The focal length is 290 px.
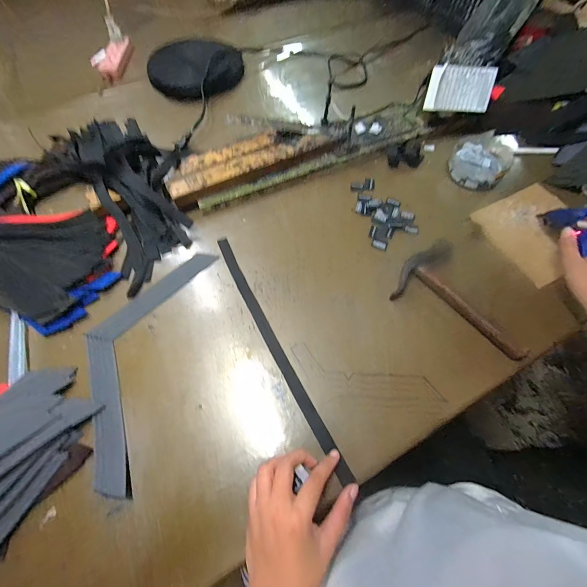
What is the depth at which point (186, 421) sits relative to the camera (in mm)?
343

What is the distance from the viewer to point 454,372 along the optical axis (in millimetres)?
376

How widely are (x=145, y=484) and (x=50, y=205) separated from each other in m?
0.478

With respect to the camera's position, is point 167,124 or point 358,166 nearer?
point 358,166

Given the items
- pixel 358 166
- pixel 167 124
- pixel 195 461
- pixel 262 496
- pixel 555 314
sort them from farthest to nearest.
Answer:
pixel 167 124
pixel 358 166
pixel 555 314
pixel 195 461
pixel 262 496

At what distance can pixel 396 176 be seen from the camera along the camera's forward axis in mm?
540

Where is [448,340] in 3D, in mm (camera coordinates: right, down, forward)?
(210, 63, 397)

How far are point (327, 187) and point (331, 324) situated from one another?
0.837 feet

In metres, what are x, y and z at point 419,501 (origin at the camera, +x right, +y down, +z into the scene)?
(0.149, 0.246, 0.347)

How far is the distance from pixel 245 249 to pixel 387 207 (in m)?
0.250

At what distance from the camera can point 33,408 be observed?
323 millimetres

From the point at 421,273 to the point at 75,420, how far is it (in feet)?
1.560

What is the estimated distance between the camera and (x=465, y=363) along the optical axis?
0.381 m

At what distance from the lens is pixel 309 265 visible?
0.449 meters

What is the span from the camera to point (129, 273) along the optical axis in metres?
0.432

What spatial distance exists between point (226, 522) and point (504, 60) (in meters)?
0.992

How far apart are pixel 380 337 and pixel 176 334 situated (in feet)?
0.901

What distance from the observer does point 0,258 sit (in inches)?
15.18

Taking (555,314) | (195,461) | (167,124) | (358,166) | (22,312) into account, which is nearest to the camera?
(195,461)

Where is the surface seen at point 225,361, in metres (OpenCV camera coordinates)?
(-0.088, 0.088, 0.377)

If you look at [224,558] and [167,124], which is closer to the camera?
[224,558]

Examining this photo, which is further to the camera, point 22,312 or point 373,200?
point 373,200

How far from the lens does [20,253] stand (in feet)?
1.298
